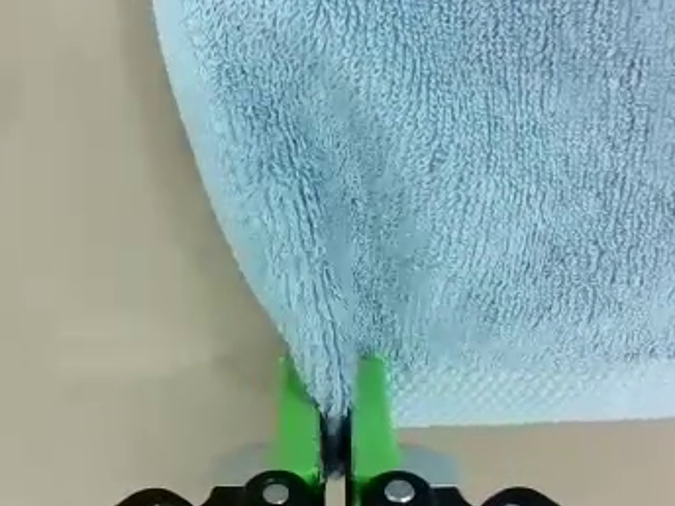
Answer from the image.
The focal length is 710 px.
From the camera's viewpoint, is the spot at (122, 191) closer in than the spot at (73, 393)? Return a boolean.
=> true
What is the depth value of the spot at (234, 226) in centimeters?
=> 13.1 cm, roughly.
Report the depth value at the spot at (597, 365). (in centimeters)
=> Looks like 14.9 cm.
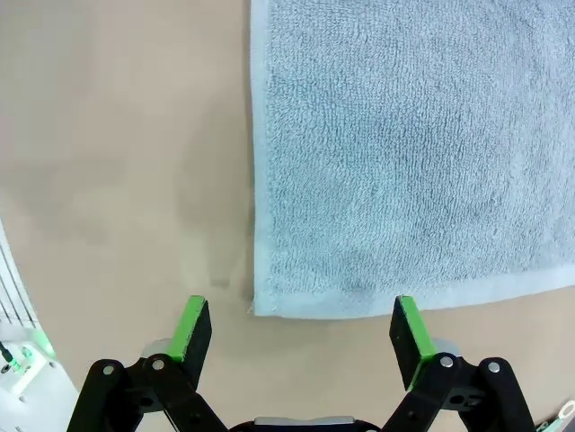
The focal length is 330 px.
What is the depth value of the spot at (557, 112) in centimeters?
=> 12.4 cm, roughly.
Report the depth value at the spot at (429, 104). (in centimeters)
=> Looks like 12.6 cm.
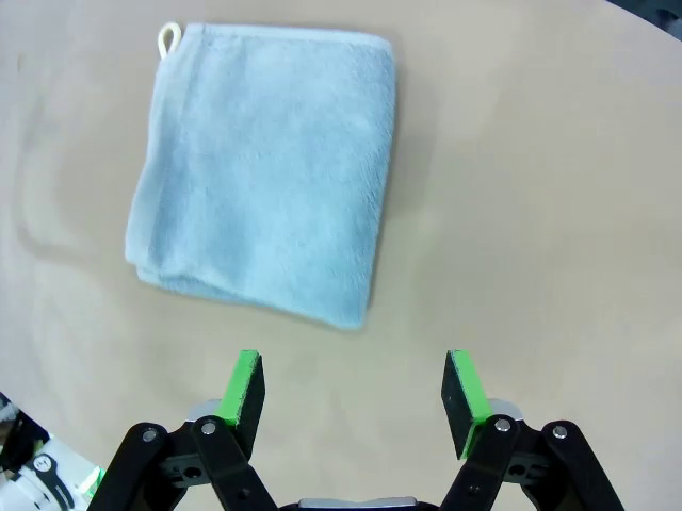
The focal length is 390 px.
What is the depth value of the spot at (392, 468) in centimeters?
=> 28.9 cm, roughly.
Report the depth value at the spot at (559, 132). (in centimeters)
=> Looks like 20.6 cm.
